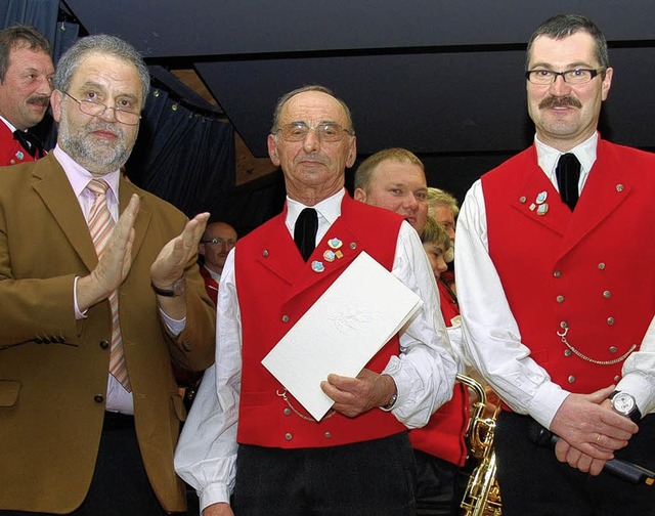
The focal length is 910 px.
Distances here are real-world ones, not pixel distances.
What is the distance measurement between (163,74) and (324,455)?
4.27 m

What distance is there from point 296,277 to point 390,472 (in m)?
0.58

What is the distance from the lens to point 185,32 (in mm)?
5461

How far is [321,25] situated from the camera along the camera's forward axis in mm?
5402

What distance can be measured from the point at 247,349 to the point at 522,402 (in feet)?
2.51

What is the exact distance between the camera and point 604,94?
247cm

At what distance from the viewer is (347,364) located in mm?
2332

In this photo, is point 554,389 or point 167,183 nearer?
point 554,389

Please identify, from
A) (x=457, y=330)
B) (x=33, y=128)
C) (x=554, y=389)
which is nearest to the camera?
(x=554, y=389)

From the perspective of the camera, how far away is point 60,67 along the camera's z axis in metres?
2.67

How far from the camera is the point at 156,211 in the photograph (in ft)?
8.83

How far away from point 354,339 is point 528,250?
508 mm

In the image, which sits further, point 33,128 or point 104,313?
point 33,128

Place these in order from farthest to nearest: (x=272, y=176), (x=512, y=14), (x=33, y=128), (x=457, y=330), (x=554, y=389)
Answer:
(x=272, y=176), (x=512, y=14), (x=33, y=128), (x=457, y=330), (x=554, y=389)

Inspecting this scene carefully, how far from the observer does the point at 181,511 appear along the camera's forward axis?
8.15 ft

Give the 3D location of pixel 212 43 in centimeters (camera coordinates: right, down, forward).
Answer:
(-70, -131, 557)

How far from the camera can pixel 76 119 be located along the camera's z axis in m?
2.58

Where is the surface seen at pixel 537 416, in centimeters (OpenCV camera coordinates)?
(52, 39, 223)

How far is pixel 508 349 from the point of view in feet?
7.52

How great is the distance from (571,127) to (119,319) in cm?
131

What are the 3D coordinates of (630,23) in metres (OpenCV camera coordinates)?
(1.76, -1.36, 5.27)

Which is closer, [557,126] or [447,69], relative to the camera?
[557,126]

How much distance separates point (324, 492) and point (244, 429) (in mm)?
291
